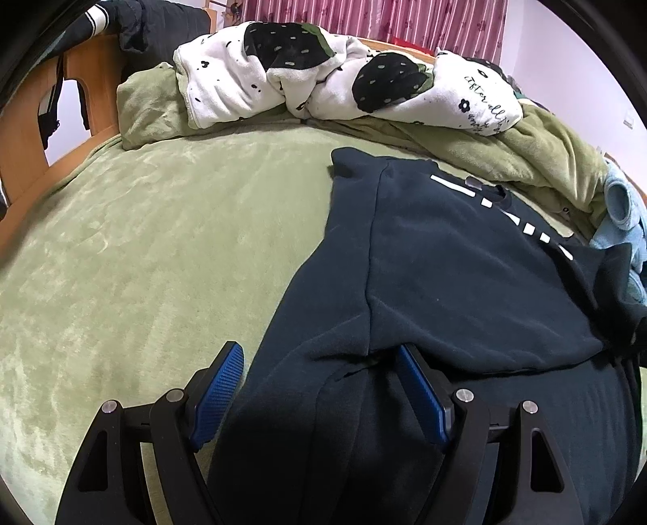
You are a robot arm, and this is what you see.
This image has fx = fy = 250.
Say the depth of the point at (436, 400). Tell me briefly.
Around 0.071 m.
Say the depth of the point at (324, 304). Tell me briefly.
Around 0.141 m.
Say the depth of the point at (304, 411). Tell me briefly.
Around 0.110 m.
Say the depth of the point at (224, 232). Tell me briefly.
Around 0.199 m.
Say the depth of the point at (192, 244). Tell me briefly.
Around 0.187 m.
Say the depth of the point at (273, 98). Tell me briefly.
Around 0.351 m.
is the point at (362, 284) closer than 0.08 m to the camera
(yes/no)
No.
